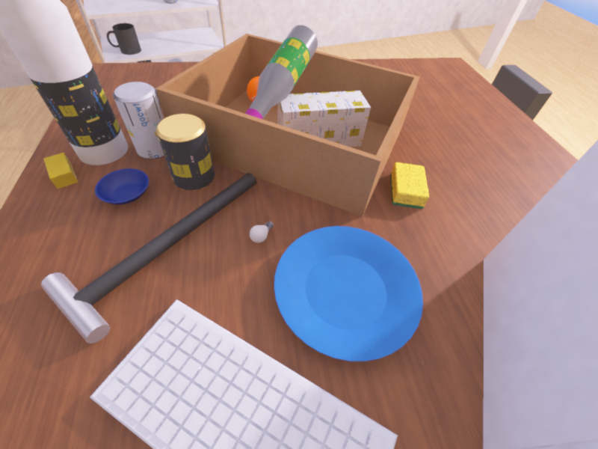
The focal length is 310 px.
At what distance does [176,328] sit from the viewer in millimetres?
373

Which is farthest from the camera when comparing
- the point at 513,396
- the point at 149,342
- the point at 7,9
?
the point at 7,9

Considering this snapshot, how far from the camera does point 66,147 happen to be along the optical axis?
59.9cm

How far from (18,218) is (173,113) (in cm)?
29.7

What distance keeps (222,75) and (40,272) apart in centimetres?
49.6

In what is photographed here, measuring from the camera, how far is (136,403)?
1.056ft

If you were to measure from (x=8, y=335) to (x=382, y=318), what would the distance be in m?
0.465

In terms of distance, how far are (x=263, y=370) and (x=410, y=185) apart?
384 mm

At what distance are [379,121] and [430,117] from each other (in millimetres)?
140

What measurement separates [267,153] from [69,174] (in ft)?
1.112

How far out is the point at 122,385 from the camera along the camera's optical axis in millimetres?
332

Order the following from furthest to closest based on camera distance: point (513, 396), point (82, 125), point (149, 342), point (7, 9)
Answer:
1. point (82, 125)
2. point (7, 9)
3. point (149, 342)
4. point (513, 396)

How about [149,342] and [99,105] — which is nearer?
[149,342]

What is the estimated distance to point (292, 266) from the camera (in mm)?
442

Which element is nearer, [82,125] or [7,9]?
[7,9]

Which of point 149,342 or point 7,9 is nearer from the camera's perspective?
point 149,342

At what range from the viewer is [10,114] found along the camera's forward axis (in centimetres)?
196.9

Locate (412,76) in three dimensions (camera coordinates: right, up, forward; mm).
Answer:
(227, 294, 613)

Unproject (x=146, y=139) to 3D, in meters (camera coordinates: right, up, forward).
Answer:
(-0.275, 0.153, 0.554)

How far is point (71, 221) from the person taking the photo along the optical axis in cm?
48.8

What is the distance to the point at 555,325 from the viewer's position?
285 mm

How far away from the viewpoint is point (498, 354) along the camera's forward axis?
36.0cm

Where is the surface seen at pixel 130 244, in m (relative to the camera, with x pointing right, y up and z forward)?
(-0.256, -0.030, 0.467)
